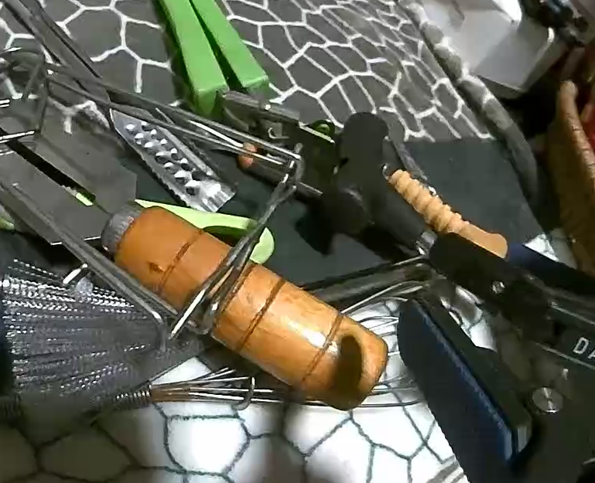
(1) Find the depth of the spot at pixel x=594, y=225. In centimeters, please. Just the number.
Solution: 29.9
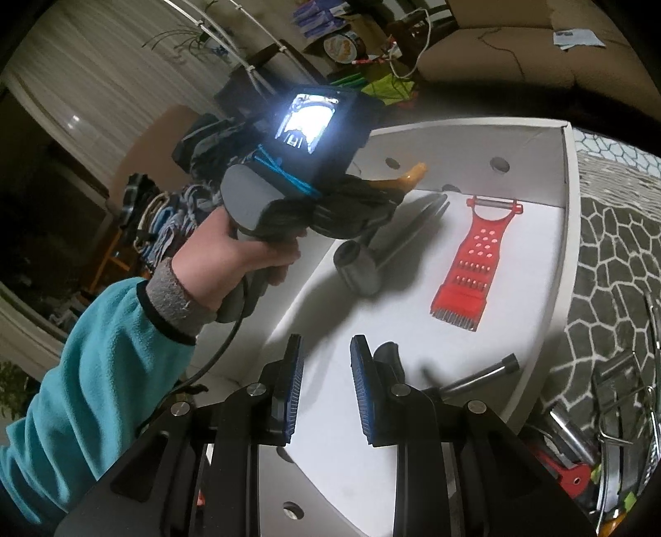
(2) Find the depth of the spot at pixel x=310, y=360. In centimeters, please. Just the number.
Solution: 29.1
